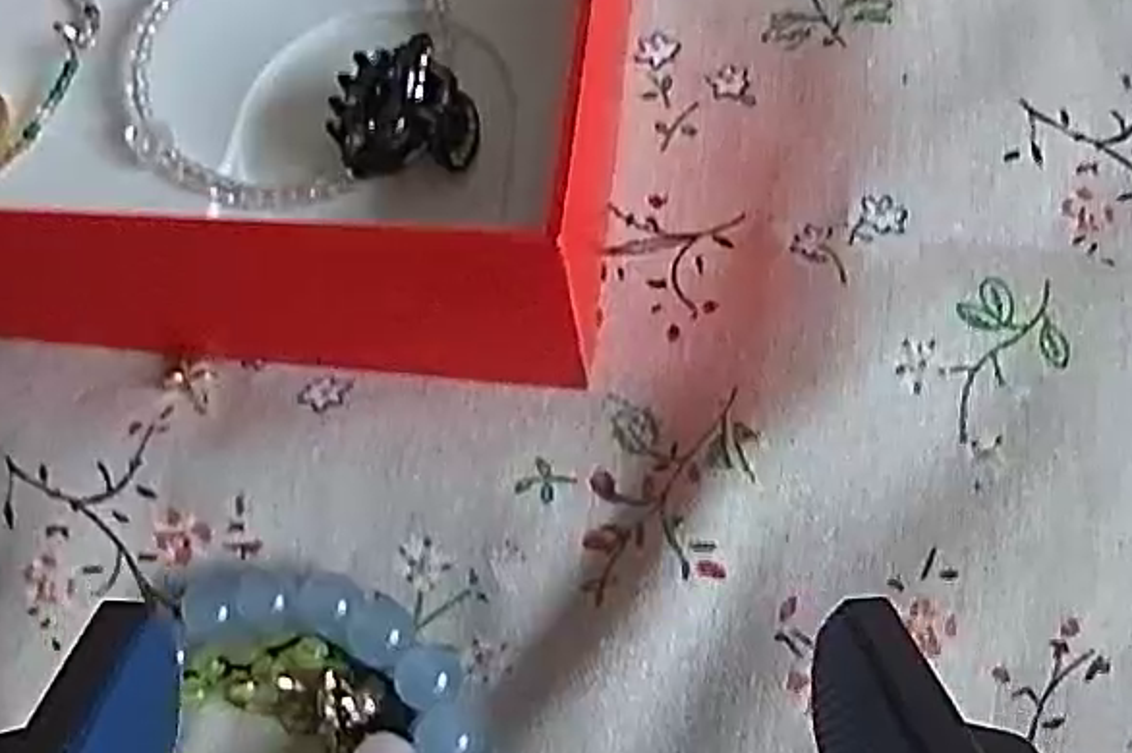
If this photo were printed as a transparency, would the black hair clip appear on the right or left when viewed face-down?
Right
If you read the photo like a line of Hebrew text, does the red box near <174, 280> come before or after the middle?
After
